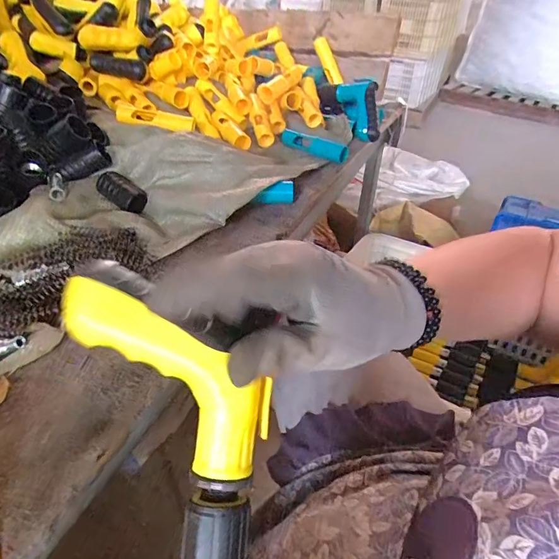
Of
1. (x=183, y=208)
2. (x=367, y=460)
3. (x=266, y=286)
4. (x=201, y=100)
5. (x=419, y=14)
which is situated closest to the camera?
(x=266, y=286)

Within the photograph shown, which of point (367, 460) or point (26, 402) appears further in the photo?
point (367, 460)

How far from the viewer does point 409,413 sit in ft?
1.460

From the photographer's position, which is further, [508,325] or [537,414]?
[508,325]

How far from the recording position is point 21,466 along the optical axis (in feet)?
0.872

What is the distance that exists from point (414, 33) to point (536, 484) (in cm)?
250.6

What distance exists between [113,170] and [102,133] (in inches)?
2.69

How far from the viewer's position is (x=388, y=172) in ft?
5.352

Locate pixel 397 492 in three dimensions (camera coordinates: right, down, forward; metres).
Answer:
(0.097, 0.175, 0.320)

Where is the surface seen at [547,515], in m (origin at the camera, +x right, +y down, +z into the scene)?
(0.112, 0.099, 0.163)

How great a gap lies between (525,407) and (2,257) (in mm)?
511

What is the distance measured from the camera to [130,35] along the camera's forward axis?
68.7 centimetres

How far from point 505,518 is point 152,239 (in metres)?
0.430

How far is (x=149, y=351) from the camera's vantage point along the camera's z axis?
198 millimetres

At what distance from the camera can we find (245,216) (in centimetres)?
51.0

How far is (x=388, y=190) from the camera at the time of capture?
153.1 cm

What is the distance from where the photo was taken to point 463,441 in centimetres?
23.5

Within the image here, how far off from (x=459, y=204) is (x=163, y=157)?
4.874 ft

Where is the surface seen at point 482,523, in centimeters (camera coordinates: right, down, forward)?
(9.3, 11.1, 17.8)

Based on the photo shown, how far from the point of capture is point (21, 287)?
38.9cm

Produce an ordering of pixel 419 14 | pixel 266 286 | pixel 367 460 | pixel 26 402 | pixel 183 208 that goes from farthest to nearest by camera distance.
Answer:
pixel 419 14 → pixel 183 208 → pixel 367 460 → pixel 26 402 → pixel 266 286

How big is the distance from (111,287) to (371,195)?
3.144 feet

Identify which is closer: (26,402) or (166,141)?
(26,402)
